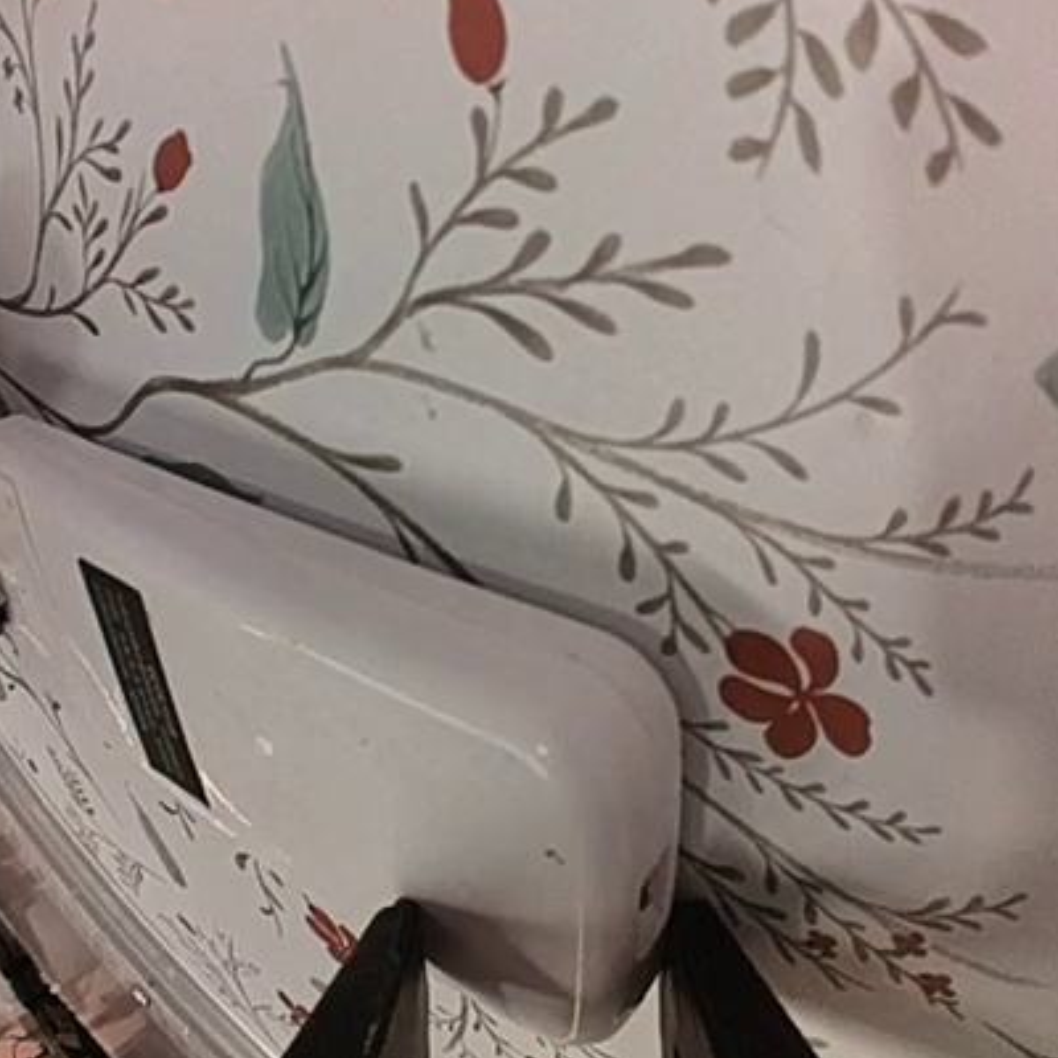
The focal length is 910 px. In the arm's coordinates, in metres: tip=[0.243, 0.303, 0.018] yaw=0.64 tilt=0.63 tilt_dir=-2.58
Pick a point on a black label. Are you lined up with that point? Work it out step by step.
Black label: pixel (117, 604)
Spot straight below the gripper: (542, 944)
Gap right in the picture ≈ -0.060 m
Gap up in the picture ≈ 0.028 m
Picture right, in the arm's axes = (cos(yaw), sin(yaw)) = (cos(0.64), sin(0.64)) = (0.802, 0.597)
Picture up, in the arm's axes = (-sin(yaw), cos(yaw)) = (-0.597, 0.802)
Move = gap right × picture right + gap up × picture up = -0.060 × (0.802, 0.597) + 0.028 × (-0.597, 0.802) = (-0.065, -0.013) m
New position = tip + move = (0.243, 0.303) + (-0.065, -0.013) = (0.178, 0.290) m
Distance to move = √((-0.065)² + (-0.013)²) = 0.066 m
Lined up (within 0.02 m)? 0.066 ≥ 0.02, so no
